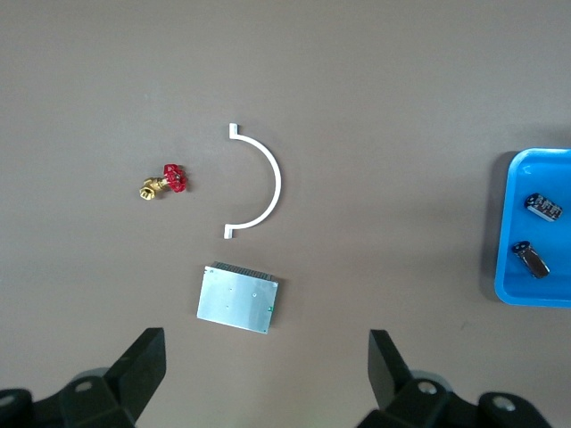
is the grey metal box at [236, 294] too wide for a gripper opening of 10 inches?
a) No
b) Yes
a
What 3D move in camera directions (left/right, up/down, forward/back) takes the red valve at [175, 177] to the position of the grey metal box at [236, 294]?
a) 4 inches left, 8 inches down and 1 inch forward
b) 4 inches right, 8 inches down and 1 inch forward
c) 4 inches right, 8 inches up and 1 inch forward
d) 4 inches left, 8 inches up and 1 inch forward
b
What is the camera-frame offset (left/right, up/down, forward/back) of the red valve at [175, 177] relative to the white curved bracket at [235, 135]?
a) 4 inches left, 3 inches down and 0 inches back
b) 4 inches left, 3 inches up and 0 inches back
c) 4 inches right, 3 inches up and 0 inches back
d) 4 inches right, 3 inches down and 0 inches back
a
